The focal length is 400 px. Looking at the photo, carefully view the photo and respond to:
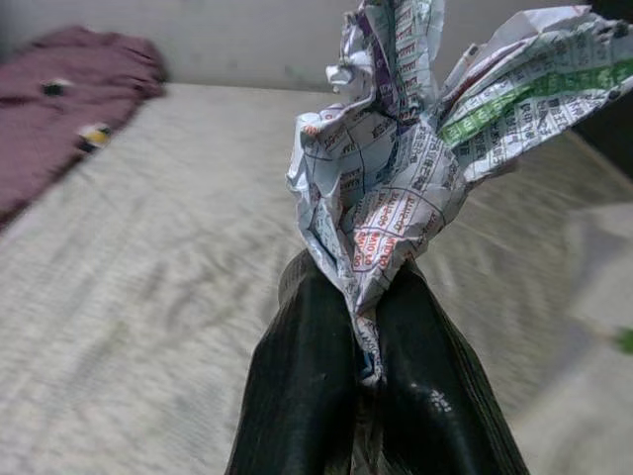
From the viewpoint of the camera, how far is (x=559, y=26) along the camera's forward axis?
6.9cm

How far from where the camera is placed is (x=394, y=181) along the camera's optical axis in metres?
0.080

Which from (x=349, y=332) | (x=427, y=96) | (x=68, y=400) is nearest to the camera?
(x=349, y=332)

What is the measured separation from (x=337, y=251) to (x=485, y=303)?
23.93 inches

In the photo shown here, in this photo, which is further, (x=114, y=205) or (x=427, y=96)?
(x=114, y=205)

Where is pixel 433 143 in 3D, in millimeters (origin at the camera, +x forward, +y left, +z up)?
(80, -23, 18)

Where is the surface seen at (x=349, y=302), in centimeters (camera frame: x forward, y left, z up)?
(6.4, -0.5, -1.1)

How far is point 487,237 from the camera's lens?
0.744m

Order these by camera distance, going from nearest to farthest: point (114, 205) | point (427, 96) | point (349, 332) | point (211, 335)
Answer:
point (349, 332) < point (427, 96) < point (211, 335) < point (114, 205)

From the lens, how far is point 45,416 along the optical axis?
1.458 ft

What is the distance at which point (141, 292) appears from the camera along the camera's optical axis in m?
0.595

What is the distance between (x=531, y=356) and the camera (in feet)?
1.768

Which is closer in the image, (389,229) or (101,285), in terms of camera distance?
(389,229)

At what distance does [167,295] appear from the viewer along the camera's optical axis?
1.949 ft

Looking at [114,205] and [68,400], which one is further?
[114,205]

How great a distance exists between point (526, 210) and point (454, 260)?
264 mm

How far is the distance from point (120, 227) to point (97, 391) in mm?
330

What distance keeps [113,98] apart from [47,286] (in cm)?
69.3

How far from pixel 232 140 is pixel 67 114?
1.391 feet

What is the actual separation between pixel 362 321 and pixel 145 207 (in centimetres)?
78.0

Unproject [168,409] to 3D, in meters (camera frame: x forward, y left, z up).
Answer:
(0.456, 0.168, -0.198)

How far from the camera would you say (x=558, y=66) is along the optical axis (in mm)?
71

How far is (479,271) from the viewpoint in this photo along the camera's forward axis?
0.666m
